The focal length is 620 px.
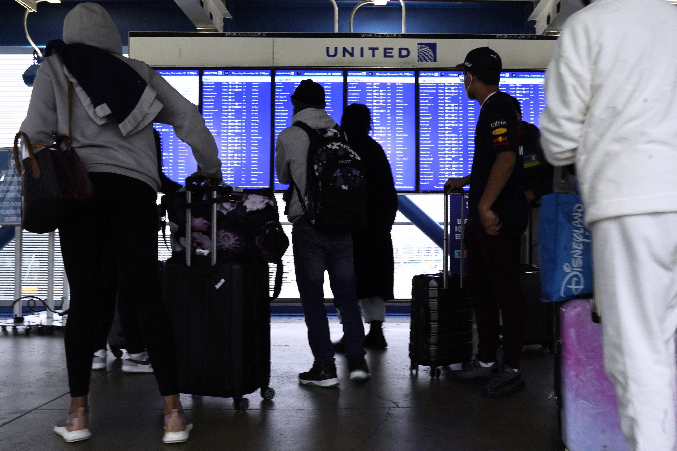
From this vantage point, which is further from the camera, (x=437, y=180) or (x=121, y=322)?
(x=437, y=180)

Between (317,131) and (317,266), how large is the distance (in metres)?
0.67

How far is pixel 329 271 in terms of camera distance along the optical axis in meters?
3.17

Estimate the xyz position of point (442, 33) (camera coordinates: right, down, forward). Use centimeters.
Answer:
(103, -192, 618)

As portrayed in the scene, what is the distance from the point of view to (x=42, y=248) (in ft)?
23.9

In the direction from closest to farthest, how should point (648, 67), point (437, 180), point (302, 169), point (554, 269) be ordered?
point (648, 67)
point (554, 269)
point (302, 169)
point (437, 180)

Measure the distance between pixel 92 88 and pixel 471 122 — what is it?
4.22m

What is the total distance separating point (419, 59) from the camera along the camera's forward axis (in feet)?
18.7

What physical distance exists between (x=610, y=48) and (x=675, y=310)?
632 mm

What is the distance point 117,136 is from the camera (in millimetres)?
2164

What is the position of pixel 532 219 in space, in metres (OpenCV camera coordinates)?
(1.39, -0.05, 4.44)

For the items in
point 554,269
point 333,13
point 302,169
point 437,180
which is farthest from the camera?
point 333,13

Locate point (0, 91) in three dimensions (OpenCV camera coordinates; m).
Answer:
(-4.09, -1.63, 7.49)

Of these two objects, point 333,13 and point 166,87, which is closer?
point 166,87

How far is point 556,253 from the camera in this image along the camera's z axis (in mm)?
1935

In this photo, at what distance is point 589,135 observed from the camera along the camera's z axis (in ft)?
4.91

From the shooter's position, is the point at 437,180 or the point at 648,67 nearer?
the point at 648,67

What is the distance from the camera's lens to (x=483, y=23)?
23.8 feet

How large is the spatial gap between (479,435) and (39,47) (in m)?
7.02

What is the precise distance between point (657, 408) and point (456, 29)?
651 cm

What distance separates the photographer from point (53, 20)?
717cm

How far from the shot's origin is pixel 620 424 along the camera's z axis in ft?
4.74

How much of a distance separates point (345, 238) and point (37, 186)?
1.53 m
